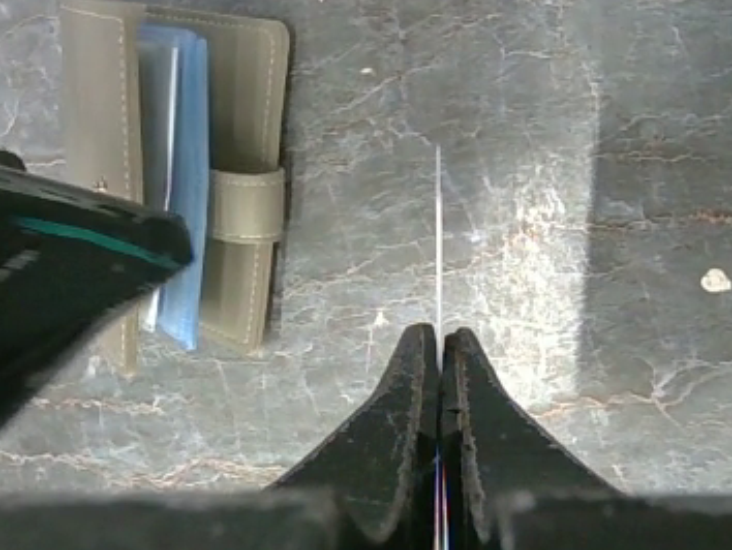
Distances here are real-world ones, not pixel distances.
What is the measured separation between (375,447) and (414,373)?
0.096 feet

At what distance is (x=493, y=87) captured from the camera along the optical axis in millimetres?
216

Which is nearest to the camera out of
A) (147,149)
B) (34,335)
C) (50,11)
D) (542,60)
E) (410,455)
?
(410,455)

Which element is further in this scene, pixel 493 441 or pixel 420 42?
pixel 420 42

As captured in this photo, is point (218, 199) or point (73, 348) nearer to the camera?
point (73, 348)

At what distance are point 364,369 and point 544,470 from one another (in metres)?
0.172

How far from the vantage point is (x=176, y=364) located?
295 mm

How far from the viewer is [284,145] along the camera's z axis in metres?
0.253

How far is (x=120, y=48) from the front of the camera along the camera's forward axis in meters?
0.217

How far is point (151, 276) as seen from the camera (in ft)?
0.596

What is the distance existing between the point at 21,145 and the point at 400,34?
162 millimetres

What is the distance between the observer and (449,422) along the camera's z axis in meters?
0.101

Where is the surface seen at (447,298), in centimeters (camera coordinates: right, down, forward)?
(2.4, 0.7, 23.5)

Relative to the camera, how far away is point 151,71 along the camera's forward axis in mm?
230

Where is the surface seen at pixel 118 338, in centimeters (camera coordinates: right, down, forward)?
(-7.9, 2.0, 27.2)

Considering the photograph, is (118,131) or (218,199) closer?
(118,131)

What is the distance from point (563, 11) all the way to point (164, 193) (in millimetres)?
122

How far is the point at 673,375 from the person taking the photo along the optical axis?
207mm

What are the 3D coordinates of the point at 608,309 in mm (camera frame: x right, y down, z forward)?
(65, 9, 212)

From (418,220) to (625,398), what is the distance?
7.7cm

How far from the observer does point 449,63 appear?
0.724 feet

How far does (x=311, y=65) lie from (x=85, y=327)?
11.1cm

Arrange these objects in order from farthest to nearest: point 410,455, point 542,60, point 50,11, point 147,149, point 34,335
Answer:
point 50,11, point 147,149, point 542,60, point 34,335, point 410,455
